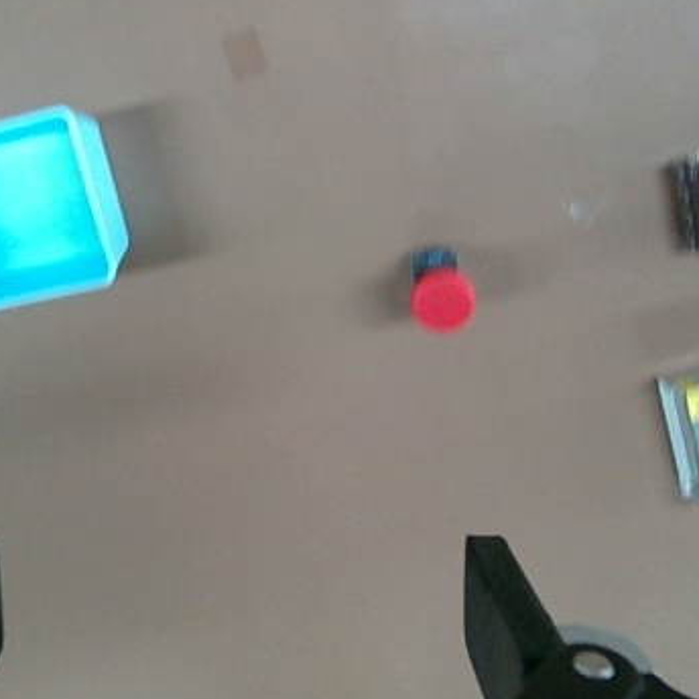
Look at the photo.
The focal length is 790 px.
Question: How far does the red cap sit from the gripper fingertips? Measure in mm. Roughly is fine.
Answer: 327

